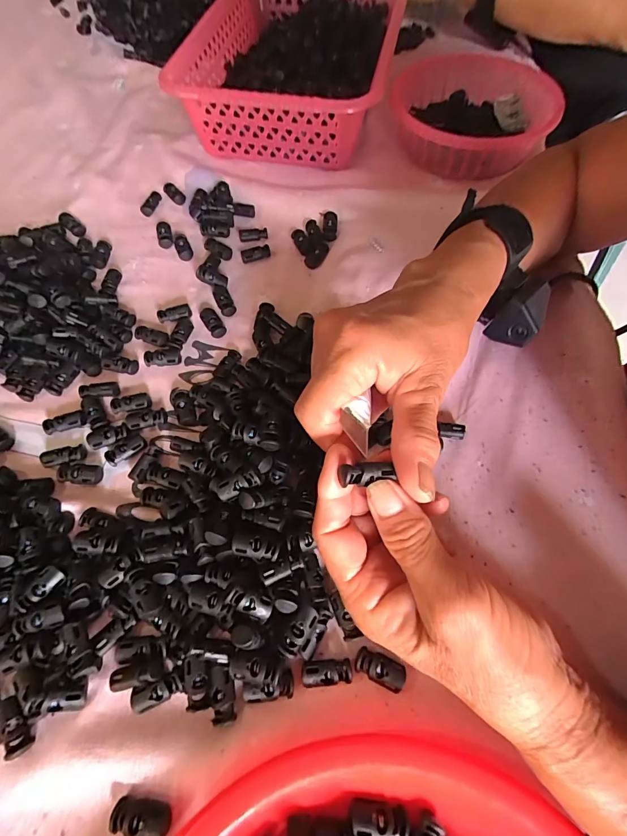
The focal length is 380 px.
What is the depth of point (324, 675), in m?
0.208
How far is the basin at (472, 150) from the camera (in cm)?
42.1
